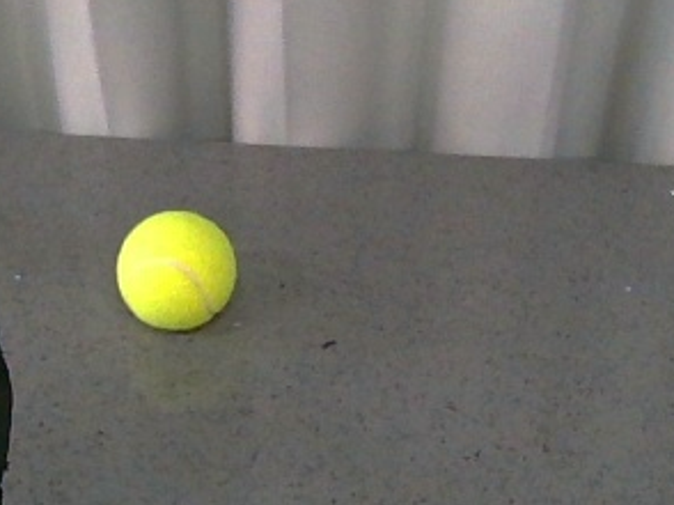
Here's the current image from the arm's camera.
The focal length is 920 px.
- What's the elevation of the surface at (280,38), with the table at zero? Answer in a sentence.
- It's 0.092 meters up.
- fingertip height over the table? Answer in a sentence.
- The drop is 0.281 meters.
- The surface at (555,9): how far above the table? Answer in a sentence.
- Its height is 0.122 meters.
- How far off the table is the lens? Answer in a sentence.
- The camera is at 0.350 meters.
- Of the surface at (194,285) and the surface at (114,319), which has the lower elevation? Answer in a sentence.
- It's the surface at (114,319).
